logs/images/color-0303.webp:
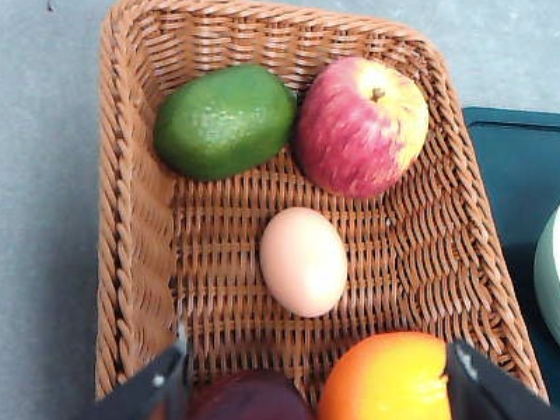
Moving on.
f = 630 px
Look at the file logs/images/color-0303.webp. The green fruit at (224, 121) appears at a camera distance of 0.320 meters.
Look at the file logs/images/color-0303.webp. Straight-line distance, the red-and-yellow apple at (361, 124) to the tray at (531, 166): 0.184 meters.
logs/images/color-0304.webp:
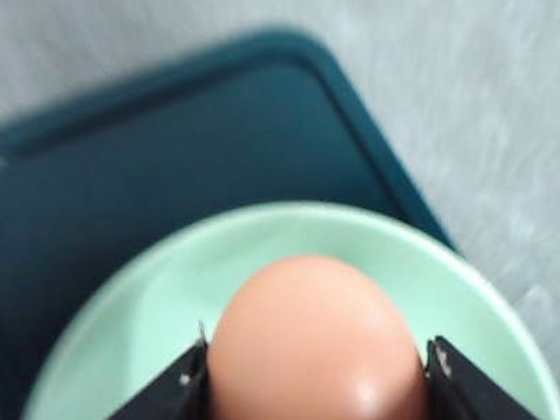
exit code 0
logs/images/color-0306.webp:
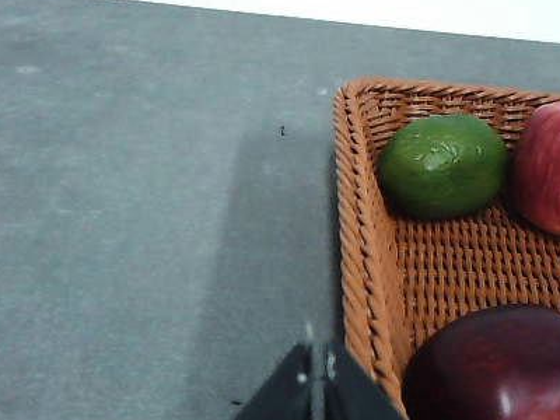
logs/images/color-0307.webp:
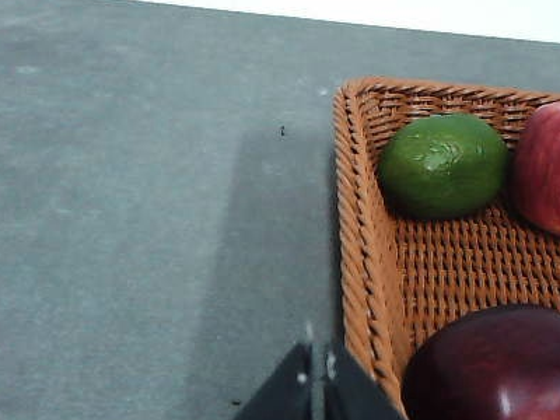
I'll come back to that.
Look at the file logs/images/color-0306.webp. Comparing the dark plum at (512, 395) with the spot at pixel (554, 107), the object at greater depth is the spot at pixel (554, 107).
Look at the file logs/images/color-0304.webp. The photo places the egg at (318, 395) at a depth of 0.103 meters.
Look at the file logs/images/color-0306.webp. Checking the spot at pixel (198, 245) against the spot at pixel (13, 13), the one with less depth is the spot at pixel (198, 245).
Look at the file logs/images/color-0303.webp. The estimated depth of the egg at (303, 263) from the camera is 0.311 meters.
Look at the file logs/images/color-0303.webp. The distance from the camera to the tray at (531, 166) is 0.444 meters.
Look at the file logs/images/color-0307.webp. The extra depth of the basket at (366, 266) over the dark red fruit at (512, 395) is 0.050 meters.
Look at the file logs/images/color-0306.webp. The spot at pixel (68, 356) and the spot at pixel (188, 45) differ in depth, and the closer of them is the spot at pixel (68, 356).
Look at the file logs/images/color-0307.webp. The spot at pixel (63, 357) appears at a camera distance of 0.276 meters.
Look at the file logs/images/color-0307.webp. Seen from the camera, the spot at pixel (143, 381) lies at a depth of 0.268 meters.
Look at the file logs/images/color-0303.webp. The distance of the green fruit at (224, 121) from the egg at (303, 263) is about 0.081 meters.
